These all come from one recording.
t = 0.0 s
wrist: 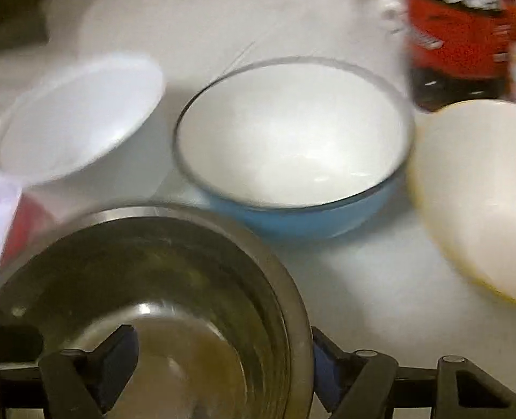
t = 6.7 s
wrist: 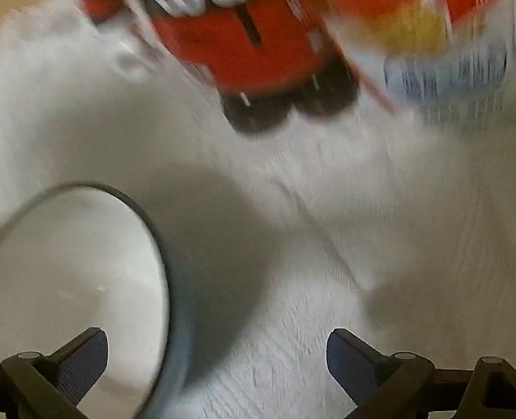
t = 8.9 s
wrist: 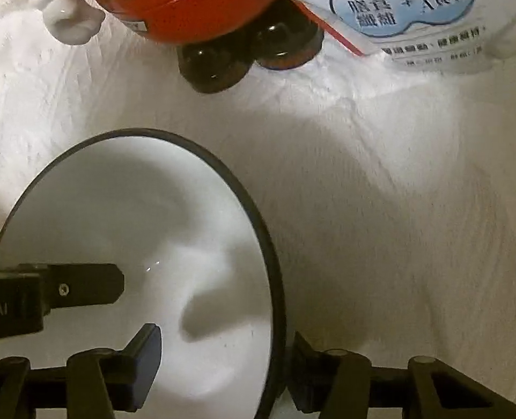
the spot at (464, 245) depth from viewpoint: 6.1 inches
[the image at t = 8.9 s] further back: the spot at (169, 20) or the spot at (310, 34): the spot at (310, 34)
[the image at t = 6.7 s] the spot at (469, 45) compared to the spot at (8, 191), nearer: the spot at (469, 45)
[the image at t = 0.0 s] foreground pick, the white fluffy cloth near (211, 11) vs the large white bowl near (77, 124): the large white bowl
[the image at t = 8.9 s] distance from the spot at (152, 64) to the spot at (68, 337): 7.1 inches
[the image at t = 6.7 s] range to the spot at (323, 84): 8.9 inches
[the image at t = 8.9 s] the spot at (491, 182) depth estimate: 6.2 inches
